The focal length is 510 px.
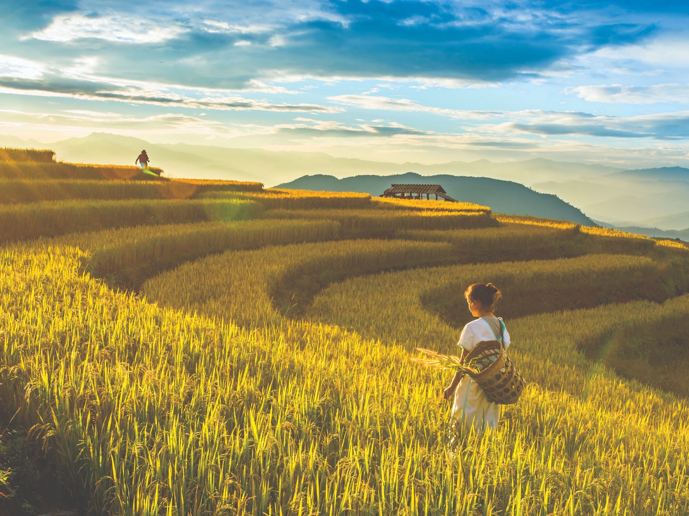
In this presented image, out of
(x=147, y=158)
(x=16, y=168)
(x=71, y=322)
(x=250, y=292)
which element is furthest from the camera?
(x=147, y=158)

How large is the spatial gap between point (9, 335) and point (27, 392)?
139 centimetres

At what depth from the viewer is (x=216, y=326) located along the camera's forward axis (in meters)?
5.94

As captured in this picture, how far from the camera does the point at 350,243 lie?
15483 millimetres

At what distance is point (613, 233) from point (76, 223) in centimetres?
2346

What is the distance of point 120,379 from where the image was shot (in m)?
3.50

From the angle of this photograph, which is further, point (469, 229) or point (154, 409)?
point (469, 229)

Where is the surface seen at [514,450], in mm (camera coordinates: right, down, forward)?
(1013, 1147, 2989)

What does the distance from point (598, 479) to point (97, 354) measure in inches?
143

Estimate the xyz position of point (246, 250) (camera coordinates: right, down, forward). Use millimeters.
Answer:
(-2731, -208, 14482)

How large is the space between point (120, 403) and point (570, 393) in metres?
5.36

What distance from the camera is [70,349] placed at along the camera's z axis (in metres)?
4.31

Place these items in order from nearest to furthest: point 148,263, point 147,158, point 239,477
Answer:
point 239,477
point 148,263
point 147,158

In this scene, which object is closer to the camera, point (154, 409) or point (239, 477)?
point (239, 477)

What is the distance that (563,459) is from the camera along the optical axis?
3.12m

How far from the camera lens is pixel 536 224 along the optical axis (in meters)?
26.9

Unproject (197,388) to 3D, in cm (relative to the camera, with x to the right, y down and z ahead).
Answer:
(-99, 88, 350)

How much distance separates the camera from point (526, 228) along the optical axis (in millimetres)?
22945

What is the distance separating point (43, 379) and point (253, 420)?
1.46m

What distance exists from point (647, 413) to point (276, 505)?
17.8ft

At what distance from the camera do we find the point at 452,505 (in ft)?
8.21

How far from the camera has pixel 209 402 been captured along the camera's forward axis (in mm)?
3353

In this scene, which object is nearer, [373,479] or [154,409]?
[373,479]
